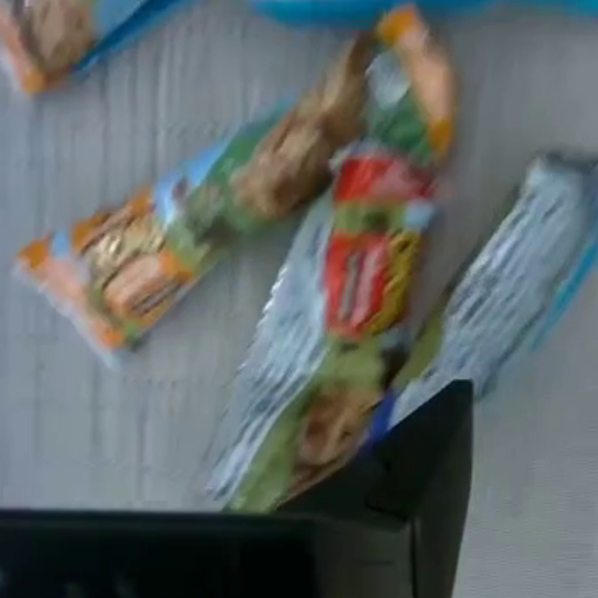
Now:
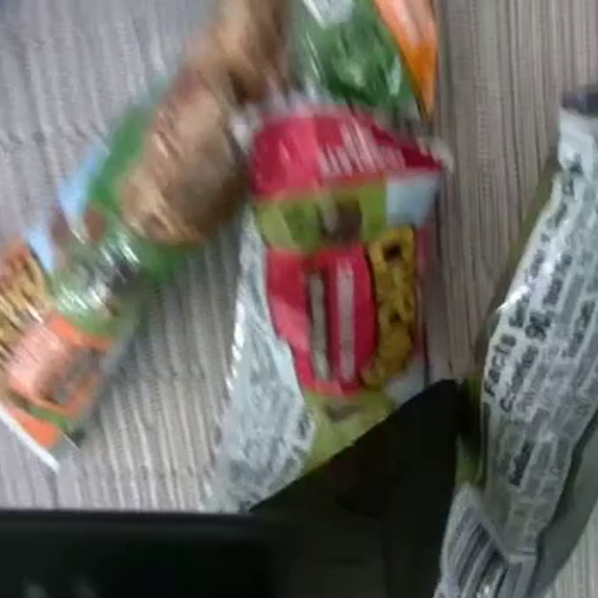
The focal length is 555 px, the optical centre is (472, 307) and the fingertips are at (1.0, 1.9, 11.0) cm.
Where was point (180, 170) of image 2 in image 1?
[278, 173]
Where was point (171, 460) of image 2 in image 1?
[203, 372]
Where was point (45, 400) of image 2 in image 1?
[126, 313]
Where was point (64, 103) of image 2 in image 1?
[179, 110]
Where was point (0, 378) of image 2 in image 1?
[96, 291]
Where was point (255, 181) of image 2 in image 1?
[331, 190]
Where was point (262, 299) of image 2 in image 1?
[316, 263]
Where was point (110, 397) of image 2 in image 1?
[170, 318]
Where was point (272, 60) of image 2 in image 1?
[351, 121]
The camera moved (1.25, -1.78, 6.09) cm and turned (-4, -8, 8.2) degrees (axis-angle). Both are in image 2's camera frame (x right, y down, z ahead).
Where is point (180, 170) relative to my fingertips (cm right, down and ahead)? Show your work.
In image 1: (278, 173)
Lens distortion: small
Without the rotation = (278, 173) rotated by (4, 8, -8.2) degrees = (339, 161)
Shift in x = 339 - 180 = 159 px
Pixels from centre = 339 - 472 = -133 px
Depth = (focal length * move right - pixels from centre * move ahead) / shift = (555 * 1.25 - (-133) * 6.09) / 159 = (693.75 - (-809.97)) / 159 = 1503.72 / 159 = 9.5 cm
Right of the camera = (x - centre x) * depth / focal length = (180 - 472) * 9.5 / 555 = -5.0 cm
Down from the camera = (y - centre y) * depth / focal length = (170 - 307) * 9.5 / 555 = -2.3 cm
Offset = (right, down, depth) - fingertips = (-5.0, -2.3, 9.5) - (1.0, 1.9, 11.0) = (-6.0, -4.2, -1.5) cm
Between the fingers? no
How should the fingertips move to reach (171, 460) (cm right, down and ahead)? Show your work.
In image 1: (203, 372)
Lens distortion: small
Without the rotation = (203, 372) rotated by (4, 8, -8.2) degrees = (303, 361)
Shift in x = 303 - 171 = 132 px
Pixels from centre = 303 - 472 = -169 px
Depth = (focal length * move right - pixels from centre * move ahead) / shift = (555 * 1.25 - (-169) * 6.09) / 132 = (693.75 - (-1029.21)) / 132 = 1722.96 / 132 = 13.1 cm
Right of the camera = (x - centre x) * depth / focal length = (171 - 472) * 13.1 / 555 = -7.1 cm
Down from the camera = (y - centre y) * depth / focal length = (460 - 307) * 13.1 / 555 = 3.6 cm
Offset = (right, down, depth) - fingertips = (-7.1, 3.6, 13.1) - (1.0, 1.9, 11.0) = (-8.1, 1.7, 2.1) cm
Between the fingers? no
